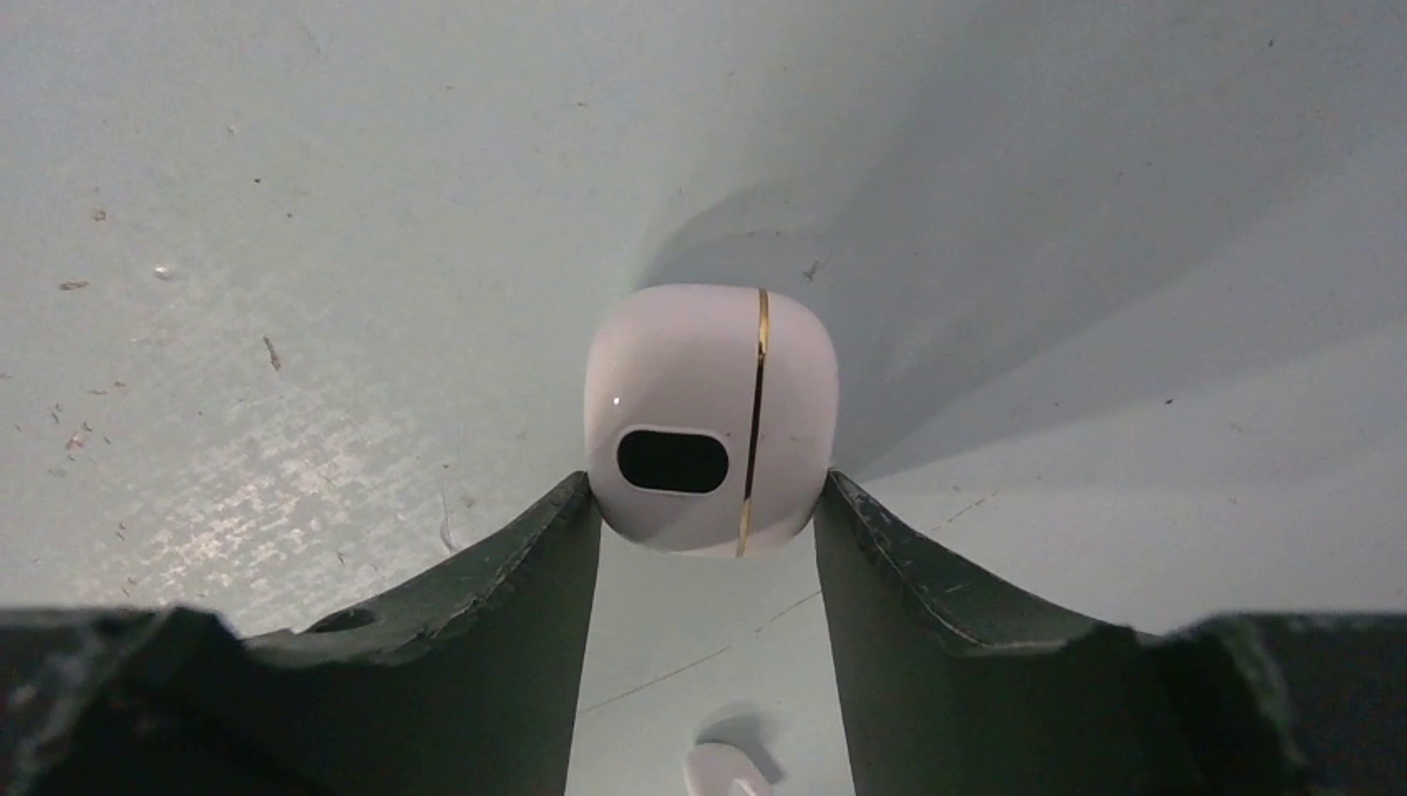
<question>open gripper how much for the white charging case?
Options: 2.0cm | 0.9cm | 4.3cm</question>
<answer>4.3cm</answer>
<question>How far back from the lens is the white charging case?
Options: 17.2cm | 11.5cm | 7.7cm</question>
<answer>11.5cm</answer>
